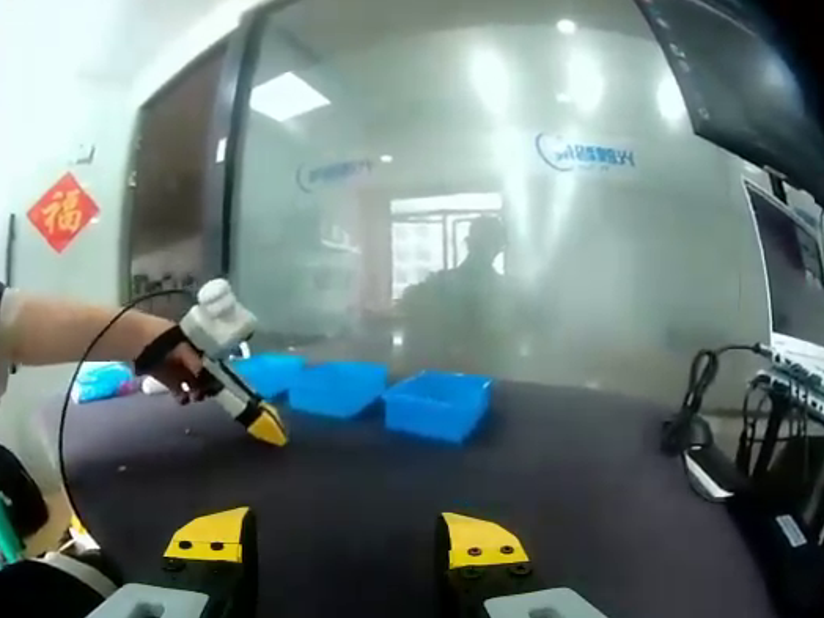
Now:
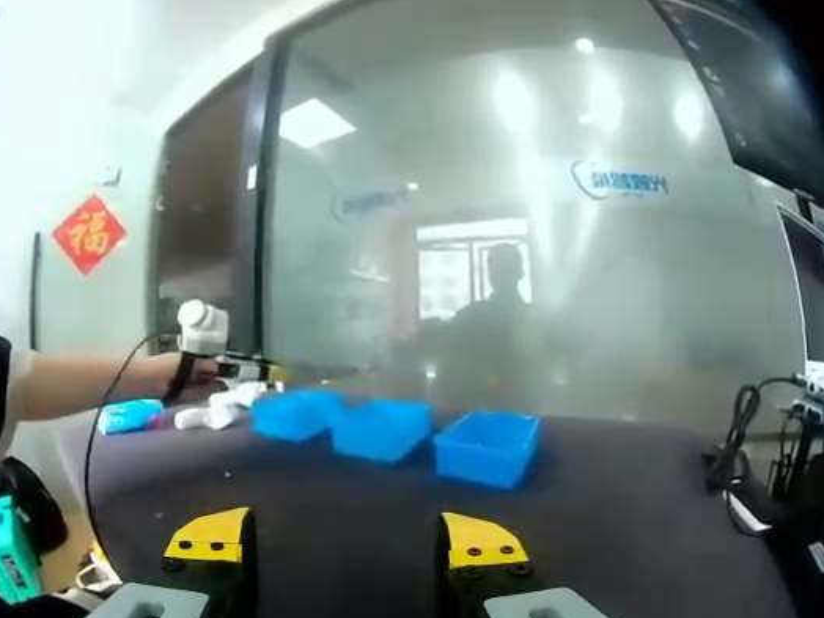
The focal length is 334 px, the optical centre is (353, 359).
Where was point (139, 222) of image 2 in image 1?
[112, 199]
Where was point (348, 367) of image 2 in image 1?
[315, 334]
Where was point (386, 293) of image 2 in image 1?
[357, 263]
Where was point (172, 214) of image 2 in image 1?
[144, 190]
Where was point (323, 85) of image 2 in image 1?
[297, 59]
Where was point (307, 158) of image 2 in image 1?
[282, 131]
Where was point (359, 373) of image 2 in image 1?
[326, 340]
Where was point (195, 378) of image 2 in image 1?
moved
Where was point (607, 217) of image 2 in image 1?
[579, 192]
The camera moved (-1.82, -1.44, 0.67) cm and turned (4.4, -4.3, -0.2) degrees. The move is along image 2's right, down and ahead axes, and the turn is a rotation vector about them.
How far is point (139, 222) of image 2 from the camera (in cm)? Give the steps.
Same point in image 1: (112, 199)
Lens distortion: too large to triangulate
Estimated depth ≈ 145.7 cm
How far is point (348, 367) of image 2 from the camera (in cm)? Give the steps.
Same point in image 1: (315, 334)
Lens distortion: small
With the camera's turn undone = (315, 334) rotated by (-4.4, 4.3, 0.2) degrees = (340, 360)
Disparity in x = 340 - 348 = -8 px, too small to triangulate
Estimated depth ≈ 91.6 cm
